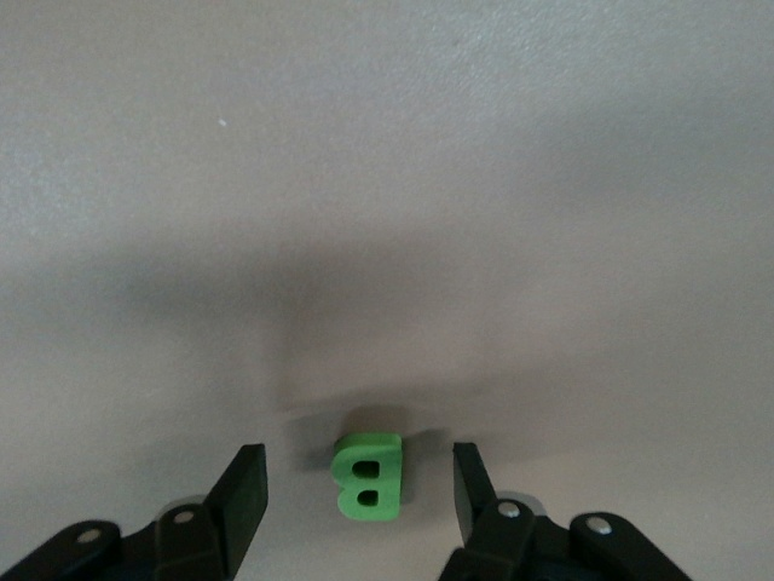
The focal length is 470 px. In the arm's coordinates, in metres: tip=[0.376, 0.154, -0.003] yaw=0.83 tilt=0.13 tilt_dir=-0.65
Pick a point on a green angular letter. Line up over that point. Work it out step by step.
Green angular letter: at (367, 466)
Where the gripper would land: (359, 462)
Gap right in the picture: about 0.003 m
Gap up in the picture: about 0.001 m
Picture right, in the arm's axes = (cos(yaw), sin(yaw)) = (cos(0.83), sin(0.83)) = (0.675, 0.738)
Picture up, in the arm's axes = (-sin(yaw), cos(yaw)) = (-0.738, 0.675)
Move = gap right * picture right + gap up * picture up = 0.003 * (0.675, 0.738) + 0.001 * (-0.738, 0.675) = (0.001, 0.003) m
Target = tip + move = (0.376, 0.154) + (0.001, 0.003) = (0.377, 0.157) m
Length of the move = sqrt(0.001^2 + 0.003^2) = 0.003 m
Already lined up (within 0.02 m)? 0.003 < 0.02, so yes
